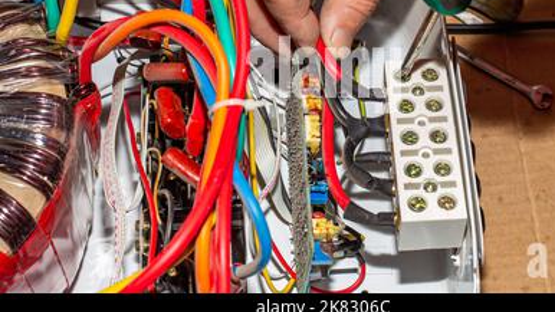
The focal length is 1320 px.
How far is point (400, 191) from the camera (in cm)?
66.4
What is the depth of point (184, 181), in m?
0.667
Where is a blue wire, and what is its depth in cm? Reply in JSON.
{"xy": [203, 89], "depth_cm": 65.2}
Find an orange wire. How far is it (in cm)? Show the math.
Location: (216, 118)
Endpoints: (167, 9), (207, 288)
Size in the image = sqrt((207 - 167)**2 + (288 - 9)**2) = 282 px
Real size ~ 13.7 cm
Distance from the camera = focal length * real size / size in the image = 1320 * 13.7 / 282 = 64.1 cm
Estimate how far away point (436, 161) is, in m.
0.674
